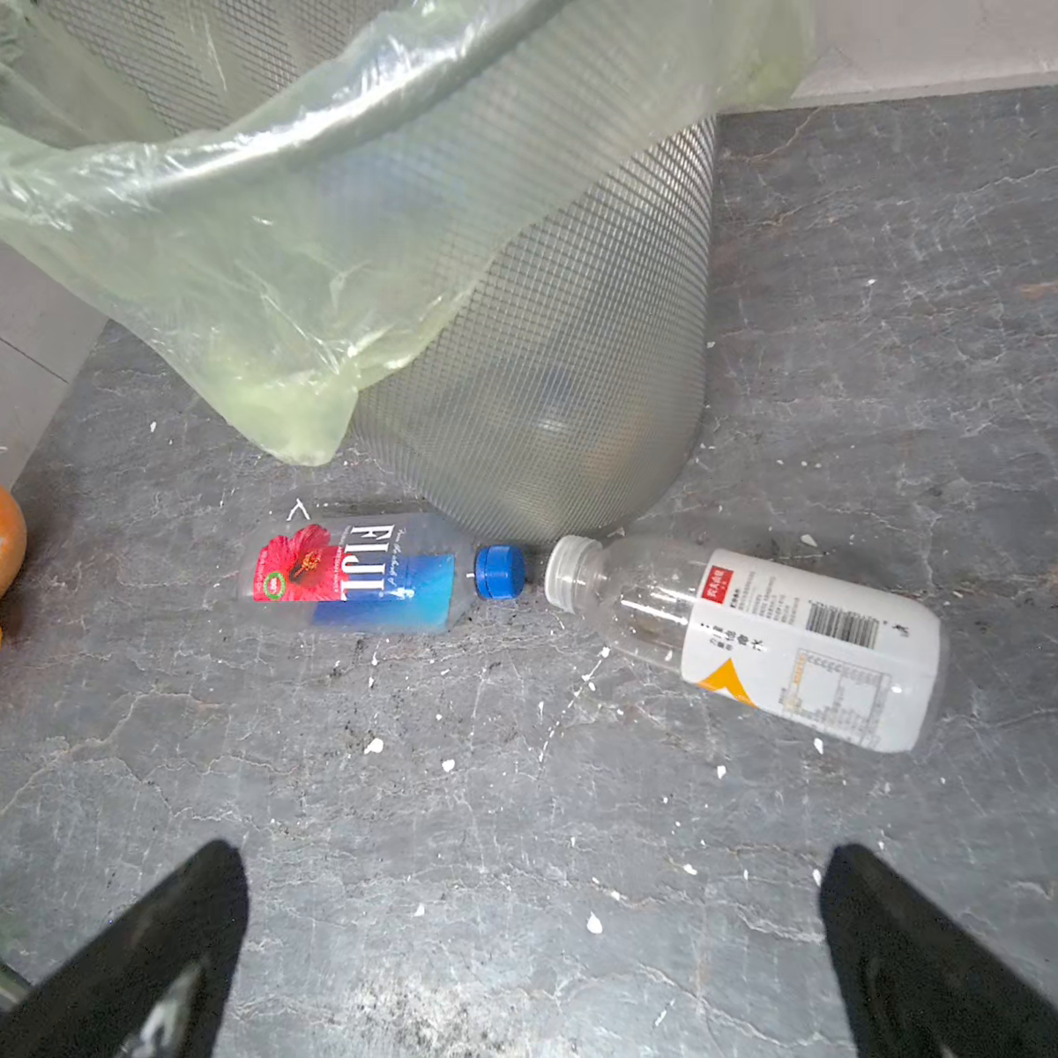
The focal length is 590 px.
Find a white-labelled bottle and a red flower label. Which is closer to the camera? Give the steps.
White-labelled bottle: at (816, 648), depth: about 25.9 cm
Red flower label: at (294, 563), depth: about 35.7 cm
Compare the depths: 25.9 < 35.7
Closer: white-labelled bottle
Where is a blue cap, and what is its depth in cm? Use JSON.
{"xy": [499, 567], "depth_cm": 34.2}
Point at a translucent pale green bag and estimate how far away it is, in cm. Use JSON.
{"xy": [276, 182], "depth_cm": 12.8}
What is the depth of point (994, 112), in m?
0.413
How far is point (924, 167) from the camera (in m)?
0.412
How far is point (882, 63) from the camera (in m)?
0.441
